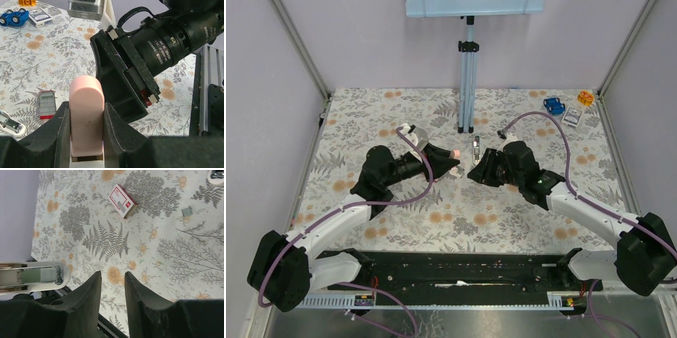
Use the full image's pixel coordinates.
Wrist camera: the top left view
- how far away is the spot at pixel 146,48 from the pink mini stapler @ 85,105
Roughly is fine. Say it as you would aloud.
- Twelve centimetres.
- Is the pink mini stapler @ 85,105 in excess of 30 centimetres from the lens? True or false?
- False.
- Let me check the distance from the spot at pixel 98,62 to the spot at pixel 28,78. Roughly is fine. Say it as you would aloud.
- Thirty-four centimetres.
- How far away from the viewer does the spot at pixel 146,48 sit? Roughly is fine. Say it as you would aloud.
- Twenty-two centimetres.
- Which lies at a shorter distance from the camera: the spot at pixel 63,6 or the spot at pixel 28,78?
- The spot at pixel 28,78.
